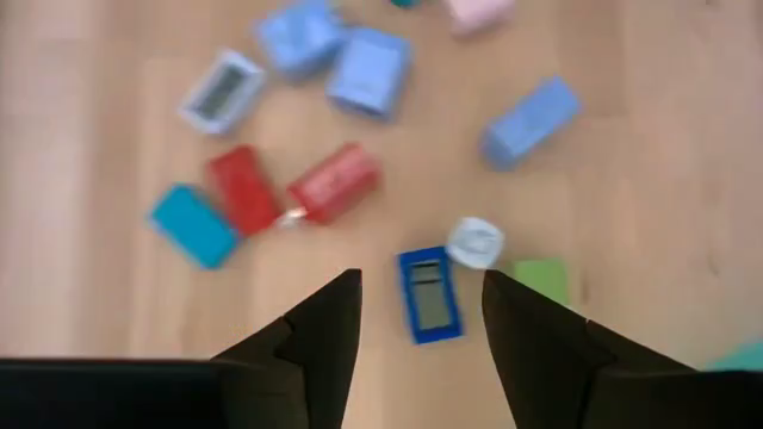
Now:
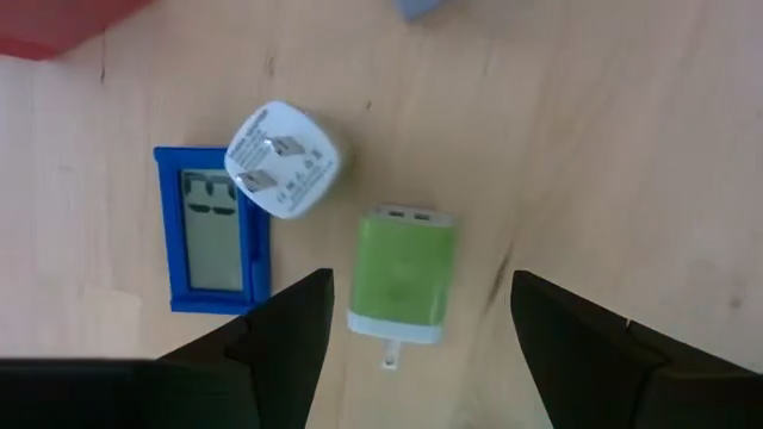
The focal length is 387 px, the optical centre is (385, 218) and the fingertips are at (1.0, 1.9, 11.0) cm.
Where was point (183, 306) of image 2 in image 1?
[422, 341]
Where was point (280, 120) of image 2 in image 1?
[474, 224]
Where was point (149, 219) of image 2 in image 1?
[382, 300]
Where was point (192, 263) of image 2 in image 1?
[419, 315]
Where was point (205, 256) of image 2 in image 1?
[425, 309]
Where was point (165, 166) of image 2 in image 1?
[403, 262]
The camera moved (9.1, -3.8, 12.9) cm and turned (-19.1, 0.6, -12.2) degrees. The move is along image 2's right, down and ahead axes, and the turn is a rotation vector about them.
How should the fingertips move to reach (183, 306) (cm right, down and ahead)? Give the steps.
In image 1: (422, 341)
Lens distortion: small
With the camera's turn undone = (422, 341) rotated by (19.1, -0.6, 12.2) degrees = (404, 213)
Disparity in x = 404 − 183 = 221 px
Pixels from centre = 404 − 385 = 19 px
Depth = (focal length × move right − pixels from centre × move ahead) / disparity = (387 × 9.1 − 19 × 12.9) / 221 = (3521.7 − 245.1) / 221 = 3276.6 / 221 = 14.8 cm
Right of the camera = (x − centre x) × depth / focal length = (183 − 385) × 14.8 / 387 = -7.7 cm
Down from the camera = (y − centre y) × depth / focal length = (306 − 218) × 14.8 / 387 = 3.4 cm
Offset = (right, down, depth) − fingertips = (-7.7, 3.4, 14.8) − (1.0, 1.9, 11.0) = (-8.7, 1.5, 3.8) cm
Would the fingertips close on that exact spot? no
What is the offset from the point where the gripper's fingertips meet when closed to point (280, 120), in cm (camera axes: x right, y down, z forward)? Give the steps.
In image 1: (474, 224)
Lens distortion: small
With the camera's turn undone = (474, 224) rotated by (19.1, -0.6, 12.2) degrees = (484, 112)
Disparity in x = 484 − 280 = 204 px
Pixels from centre = 484 − 385 = 99 px
Depth = (focal length × move right − pixels from centre × move ahead) / disparity = (387 × 9.1 − 99 × 12.9) / 204 = (3521.7 − 1277.1) / 204 = 2244.6 / 204 = 11.0 cm
Right of the camera = (x − centre x) × depth / focal length = (280 − 385) × 11.0 / 387 = -3.0 cm
Down from the camera = (y − centre y) × depth / focal length = (120 − 218) × 11.0 / 387 = -2.8 cm
Offset = (right, down, depth) − fingertips = (-3.0, -2.8, 11.0) − (1.0, 1.9, 11.0) = (-4.0, -4.7, 0.0) cm
Would the fingertips close on that exact spot? no
